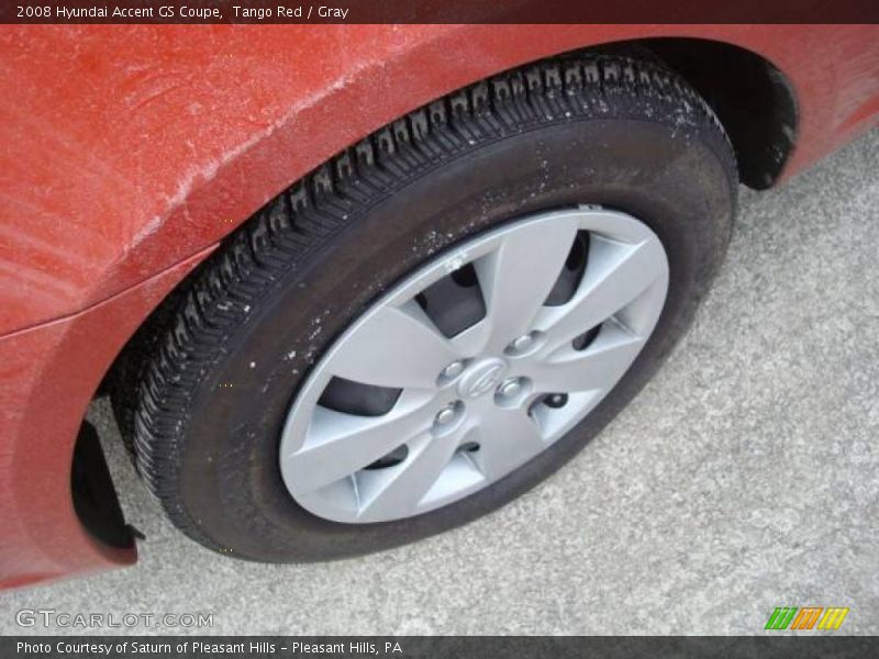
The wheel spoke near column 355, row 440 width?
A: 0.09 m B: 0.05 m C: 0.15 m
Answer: B
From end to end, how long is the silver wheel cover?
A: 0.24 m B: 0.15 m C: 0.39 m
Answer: C
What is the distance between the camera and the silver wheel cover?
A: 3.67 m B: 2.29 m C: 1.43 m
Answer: C
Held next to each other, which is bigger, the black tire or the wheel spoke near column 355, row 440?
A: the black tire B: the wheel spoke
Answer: A
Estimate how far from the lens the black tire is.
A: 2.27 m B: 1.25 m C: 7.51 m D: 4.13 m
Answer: B
